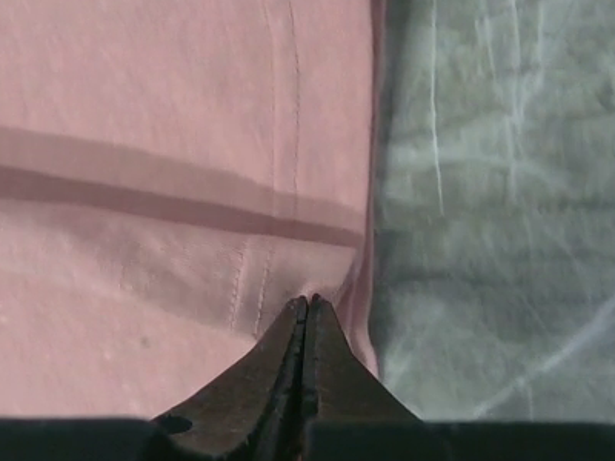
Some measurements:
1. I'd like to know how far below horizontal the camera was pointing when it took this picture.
63°
